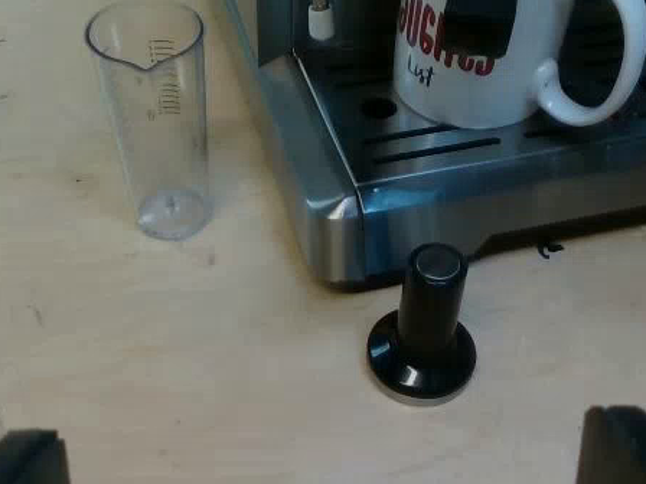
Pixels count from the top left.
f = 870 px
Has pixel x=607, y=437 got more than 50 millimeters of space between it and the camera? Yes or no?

yes

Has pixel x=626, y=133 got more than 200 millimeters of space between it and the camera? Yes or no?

yes

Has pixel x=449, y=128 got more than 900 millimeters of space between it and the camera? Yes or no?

no

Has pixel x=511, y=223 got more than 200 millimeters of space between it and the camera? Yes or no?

yes

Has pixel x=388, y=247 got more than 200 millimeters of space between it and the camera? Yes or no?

yes

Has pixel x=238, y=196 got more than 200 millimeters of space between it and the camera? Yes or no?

yes

